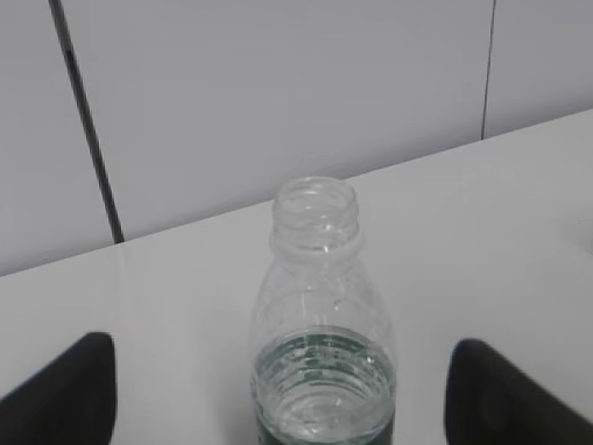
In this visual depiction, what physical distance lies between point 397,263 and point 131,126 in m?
0.23

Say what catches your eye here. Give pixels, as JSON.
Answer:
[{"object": "Yibao mineral water", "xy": [323, 375]}]

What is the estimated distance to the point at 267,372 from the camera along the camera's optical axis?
0.715 ft

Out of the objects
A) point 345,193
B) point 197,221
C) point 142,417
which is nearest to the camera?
point 345,193

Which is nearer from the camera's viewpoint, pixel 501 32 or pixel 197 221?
pixel 197 221

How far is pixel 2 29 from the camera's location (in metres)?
0.38

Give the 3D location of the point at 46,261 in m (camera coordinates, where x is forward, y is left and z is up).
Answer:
(0.473, 0.209, -0.032)

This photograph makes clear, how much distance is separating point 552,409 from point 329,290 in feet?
0.37

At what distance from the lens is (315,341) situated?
210 millimetres

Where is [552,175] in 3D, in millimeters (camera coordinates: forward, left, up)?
(539, -236, 44)

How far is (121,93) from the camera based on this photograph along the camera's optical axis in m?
0.43

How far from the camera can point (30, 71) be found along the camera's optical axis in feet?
1.30

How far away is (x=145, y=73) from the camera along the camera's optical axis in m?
0.43

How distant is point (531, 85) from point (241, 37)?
1.152ft

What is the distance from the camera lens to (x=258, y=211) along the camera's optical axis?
516mm

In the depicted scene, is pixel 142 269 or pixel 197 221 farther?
pixel 197 221

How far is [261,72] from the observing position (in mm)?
479

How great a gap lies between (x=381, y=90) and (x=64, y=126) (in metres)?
0.29
